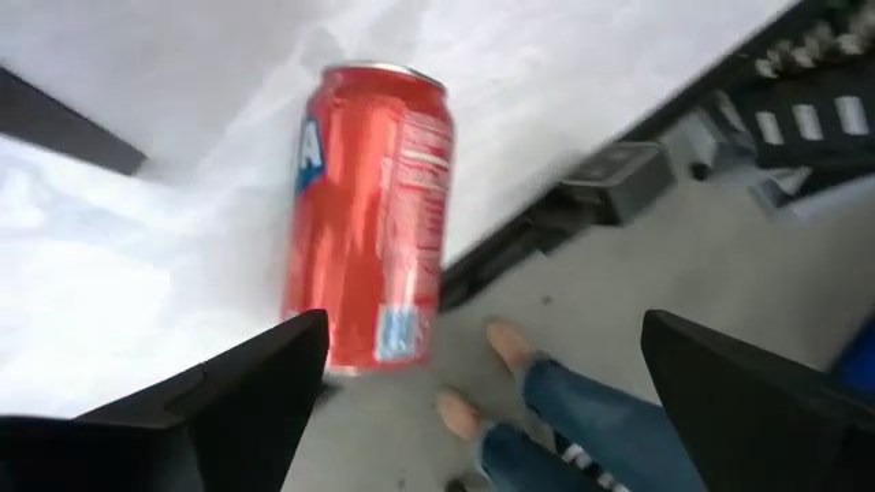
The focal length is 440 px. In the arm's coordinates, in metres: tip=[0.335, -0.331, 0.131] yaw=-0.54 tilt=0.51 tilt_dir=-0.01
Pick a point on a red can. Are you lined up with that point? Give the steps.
Red can: pixel (375, 148)
Spot straight below the gripper: (395, 286)
Error right in the picture ≈ -0.006 m
Error up in the picture ≈ 0.051 m
Picture right, in the arm's axes = (cos(yaw), sin(yaw)) = (cos(-0.54), sin(-0.54)) = (0.858, -0.514)
Picture up, in the arm's axes = (-sin(yaw), cos(yaw)) = (0.514, 0.858)
Move = error right · picture right + error up · picture up = -0.006 · (0.858, -0.514) + 0.051 · (0.514, 0.858) = (0.021, 0.047) m
New position = tip + move = (0.335, -0.331) + (0.021, 0.047) = (0.356, -0.284) m
Length of the move = √(0.021² + 0.047²) = 0.051 m
Lined up (within 0.02 m)? 0.051 ≥ 0.02, so no
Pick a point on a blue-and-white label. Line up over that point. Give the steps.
Blue-and-white label: pixel (311, 156)
Spot straight below the gripper: (395, 286)
Error right in the picture ≈ -0.026 m
Error up in the picture ≈ 0.050 m
Picture right, in the arm's axes = (cos(yaw), sin(yaw)) = (cos(-0.54), sin(-0.54)) = (0.858, -0.514)
Picture up, in the arm's axes = (-sin(yaw), cos(yaw)) = (0.514, 0.858)
Move = error right · picture right + error up · picture up = -0.026 · (0.858, -0.514) + 0.050 · (0.514, 0.858) = (0.003, 0.056) m
New position = tip + move = (0.335, -0.331) + (0.003, 0.056) = (0.338, -0.275) m
Length of the move = √(0.003² + 0.056²) = 0.056 m
Lined up already (within 0.02 m)? 0.056 ≥ 0.02, so no
